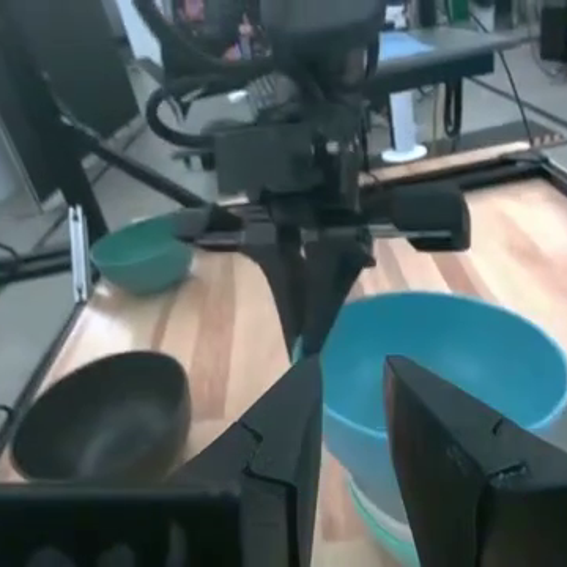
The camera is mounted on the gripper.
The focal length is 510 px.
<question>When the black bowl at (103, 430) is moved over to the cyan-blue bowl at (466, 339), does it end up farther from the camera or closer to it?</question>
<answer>Closer</answer>
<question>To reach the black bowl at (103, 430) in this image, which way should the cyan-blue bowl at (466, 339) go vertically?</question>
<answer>Down</answer>
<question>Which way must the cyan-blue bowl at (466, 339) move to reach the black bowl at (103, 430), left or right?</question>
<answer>Left</answer>
